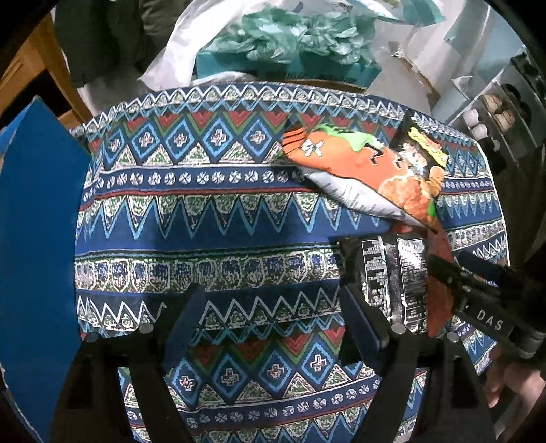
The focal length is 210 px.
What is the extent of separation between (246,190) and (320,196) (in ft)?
0.220

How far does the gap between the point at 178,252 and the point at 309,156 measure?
4.59 inches

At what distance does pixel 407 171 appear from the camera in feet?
0.447

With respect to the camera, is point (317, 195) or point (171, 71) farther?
point (171, 71)

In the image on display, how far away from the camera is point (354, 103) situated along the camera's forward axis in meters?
0.194

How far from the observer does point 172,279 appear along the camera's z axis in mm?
141

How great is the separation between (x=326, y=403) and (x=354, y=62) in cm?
44.4

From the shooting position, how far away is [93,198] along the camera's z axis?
13.5 centimetres

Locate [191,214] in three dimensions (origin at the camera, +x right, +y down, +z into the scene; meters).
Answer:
(-0.064, -0.012, 0.158)

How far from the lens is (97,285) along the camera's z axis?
0.119 metres

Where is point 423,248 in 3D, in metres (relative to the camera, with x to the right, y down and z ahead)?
(0.131, 0.016, 0.146)

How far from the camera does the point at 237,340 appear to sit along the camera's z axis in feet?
0.469

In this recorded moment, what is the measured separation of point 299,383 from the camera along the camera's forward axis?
138 mm

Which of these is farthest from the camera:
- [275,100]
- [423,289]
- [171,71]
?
[171,71]

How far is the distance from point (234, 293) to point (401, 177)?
157 millimetres

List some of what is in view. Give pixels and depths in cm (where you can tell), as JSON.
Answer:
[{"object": "blue board", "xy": [38, 239]}, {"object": "patterned blue cloth", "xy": [205, 211], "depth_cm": 16.1}, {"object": "white plastic bag", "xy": [191, 51]}]

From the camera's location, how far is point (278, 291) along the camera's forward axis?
15.9 cm

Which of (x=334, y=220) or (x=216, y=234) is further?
(x=334, y=220)
